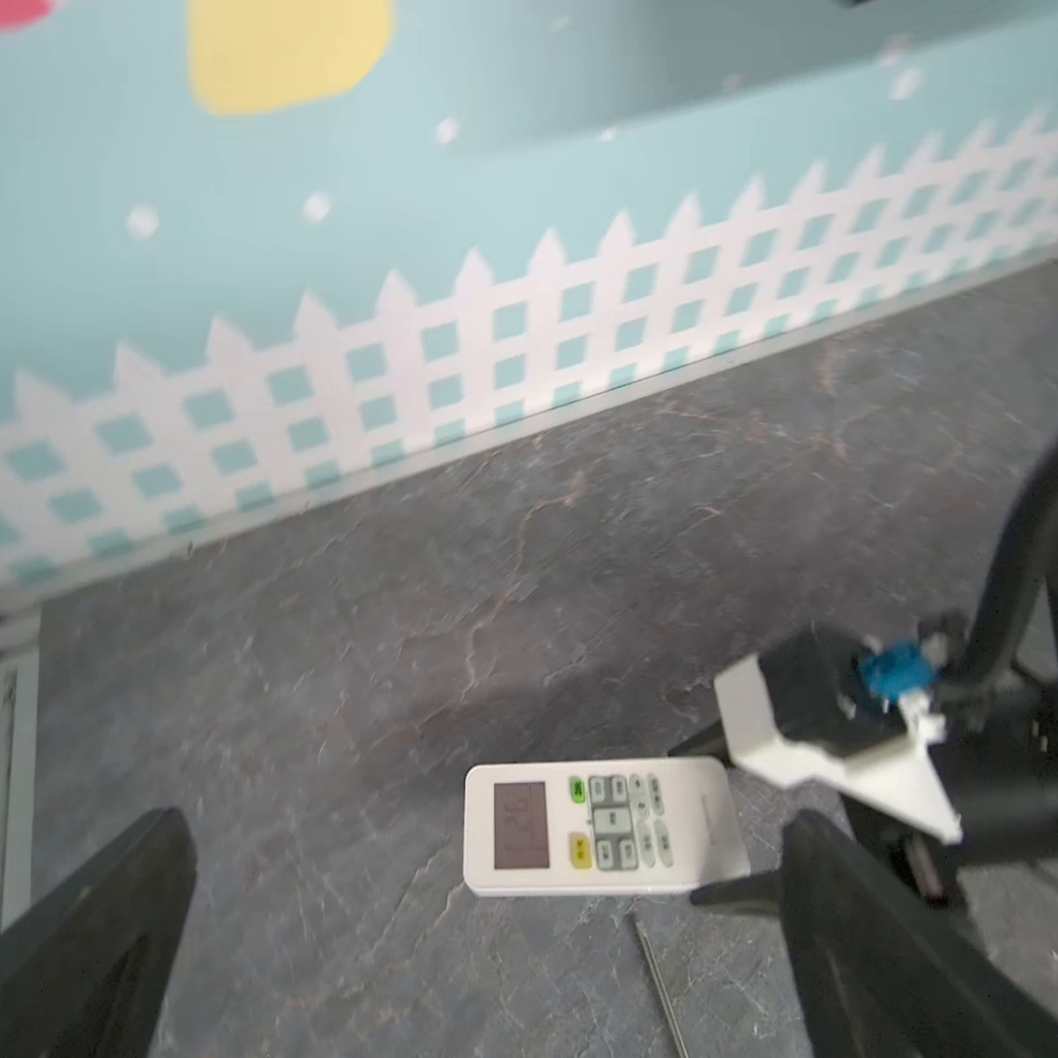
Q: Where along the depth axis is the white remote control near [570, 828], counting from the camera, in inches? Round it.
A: 11 inches
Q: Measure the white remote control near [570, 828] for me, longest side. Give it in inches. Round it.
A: 5 inches
